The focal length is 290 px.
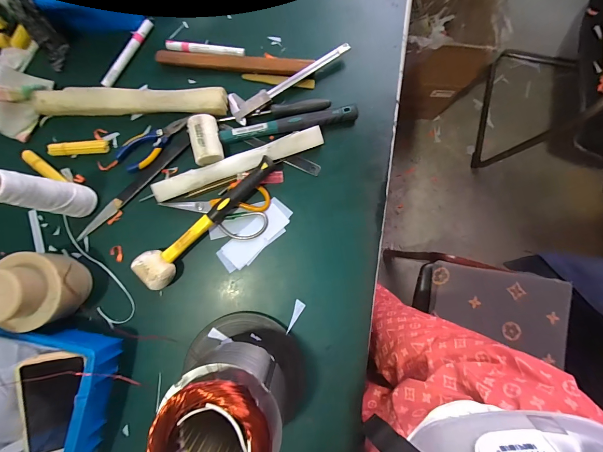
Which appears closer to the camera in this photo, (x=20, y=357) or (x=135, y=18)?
(x=20, y=357)

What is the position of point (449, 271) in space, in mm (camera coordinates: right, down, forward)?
(386, 120, 759)

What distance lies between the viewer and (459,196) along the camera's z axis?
4.182 ft

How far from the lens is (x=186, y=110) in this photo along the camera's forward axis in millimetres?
509

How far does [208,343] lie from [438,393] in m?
0.35

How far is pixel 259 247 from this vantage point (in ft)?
1.66

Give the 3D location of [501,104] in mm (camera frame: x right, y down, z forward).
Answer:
(888, -541, 1295)

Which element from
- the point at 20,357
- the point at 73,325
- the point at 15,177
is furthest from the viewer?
the point at 73,325

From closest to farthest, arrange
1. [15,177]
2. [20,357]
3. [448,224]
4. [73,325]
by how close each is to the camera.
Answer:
[15,177] < [20,357] < [73,325] < [448,224]

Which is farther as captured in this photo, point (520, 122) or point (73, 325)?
point (520, 122)

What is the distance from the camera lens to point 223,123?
51.4 centimetres

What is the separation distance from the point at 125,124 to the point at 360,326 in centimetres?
55.2

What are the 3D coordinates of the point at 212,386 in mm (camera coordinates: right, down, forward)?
(-107, 193, 351)

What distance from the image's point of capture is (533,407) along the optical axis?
334 millimetres

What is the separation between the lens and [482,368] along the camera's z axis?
401mm

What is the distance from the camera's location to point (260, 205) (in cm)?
50.8

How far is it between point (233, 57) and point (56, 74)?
1.115 feet

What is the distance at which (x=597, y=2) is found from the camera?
0.86 metres

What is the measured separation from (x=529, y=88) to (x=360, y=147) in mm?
1268

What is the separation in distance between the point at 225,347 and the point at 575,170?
157.2 cm

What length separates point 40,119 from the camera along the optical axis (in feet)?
1.75

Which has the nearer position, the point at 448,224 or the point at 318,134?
the point at 318,134

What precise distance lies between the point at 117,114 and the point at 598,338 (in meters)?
1.17
